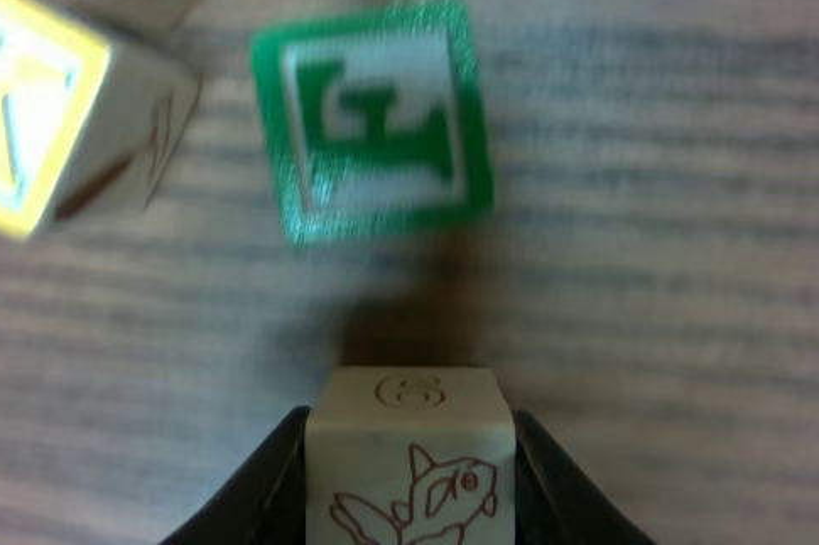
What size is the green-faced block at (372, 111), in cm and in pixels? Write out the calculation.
Physical size ≈ 2.8 cm
Endpoints: (356, 16), (394, 232)
Apparent size = √((394 - 356)² + (232 - 16)²) = 219 px
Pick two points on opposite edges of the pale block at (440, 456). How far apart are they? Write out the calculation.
Physical size ≈ 2.9 cm
Endpoints: (306, 456), (514, 456)
Apparent size = 514 - 306 = 208 px
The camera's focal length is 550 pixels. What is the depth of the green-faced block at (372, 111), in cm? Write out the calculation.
Distance from the camera = focal length · physical size / apparent size = 550 · 2.8 / 219 = 7.0 cm
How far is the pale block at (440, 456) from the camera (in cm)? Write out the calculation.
Distance from the camera = focal length · physical size / apparent size = 550 · 2.9 / 208 = 7.7 cm
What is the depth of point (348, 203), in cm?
7.3
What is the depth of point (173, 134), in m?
0.100
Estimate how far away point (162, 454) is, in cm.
11.3
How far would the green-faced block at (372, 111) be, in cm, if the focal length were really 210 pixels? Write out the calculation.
Distance from the camera = focal length · physical size / apparent size = 210 · 2.8 / 219 = 2.7 cm
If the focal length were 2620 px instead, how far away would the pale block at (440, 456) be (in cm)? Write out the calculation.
Distance from the camera = focal length · physical size / apparent size = 2620 · 2.9 / 208 = 36.5 cm
